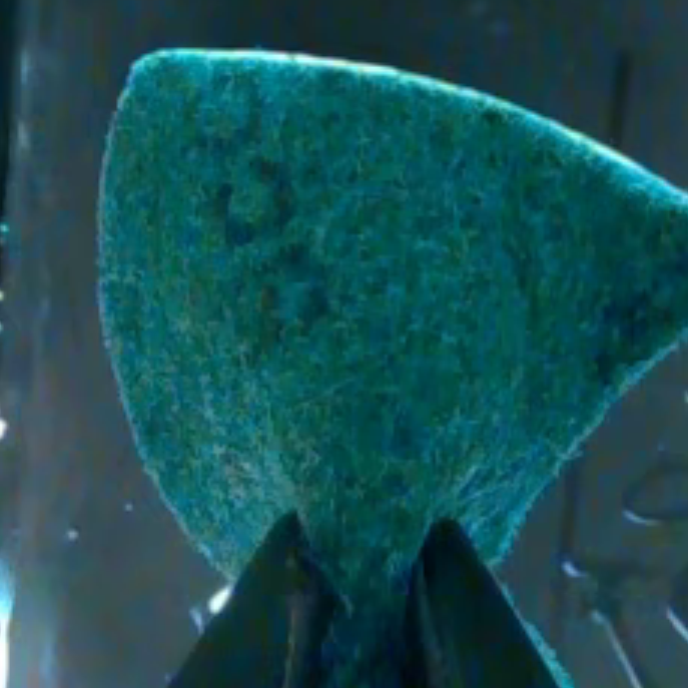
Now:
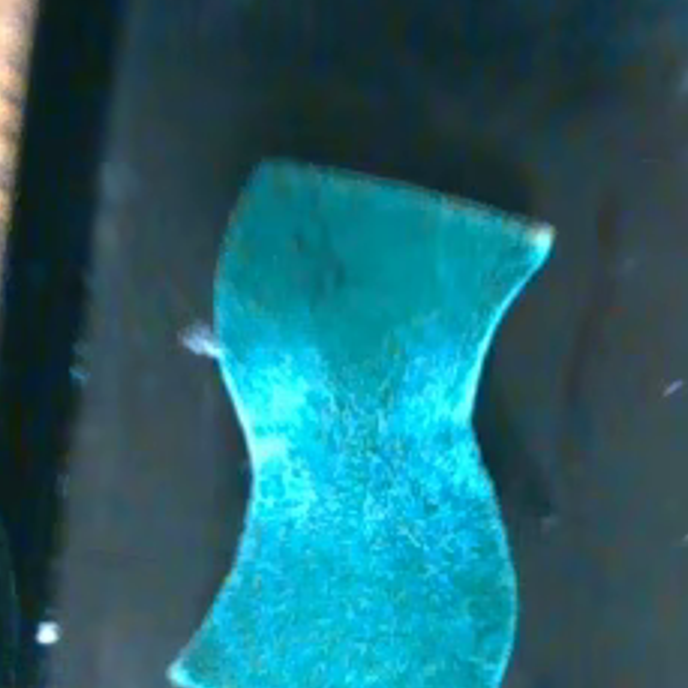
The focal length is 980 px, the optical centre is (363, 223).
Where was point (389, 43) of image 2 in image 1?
out of view
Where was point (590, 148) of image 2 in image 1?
[660, 23]
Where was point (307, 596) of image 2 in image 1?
hidden
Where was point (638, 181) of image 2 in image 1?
out of view
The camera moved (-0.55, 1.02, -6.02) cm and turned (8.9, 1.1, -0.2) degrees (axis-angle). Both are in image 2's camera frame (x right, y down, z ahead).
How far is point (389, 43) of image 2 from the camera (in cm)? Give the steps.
In image 1: out of view, so can't triangulate
Depth: about 24.4 cm
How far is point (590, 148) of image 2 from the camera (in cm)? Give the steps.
In image 1: (660, 23)
Lens distortion: small
Without the rotation = (660, 23) rotated by (-8.9, -1.1, 0.2) degrees = (635, 180)
Shift in x = 635 - 590 = 45 px
Pixels from centre = 635 - 363 = 272 px
Depth = (focal length * move right - pixels from centre * move ahead) / shift = (980 * (-0.55) - 272 * (-6.02)) / 45 = (-539 - (-1637.44)) / 45 = 1098.44 / 45 = 24.4 cm
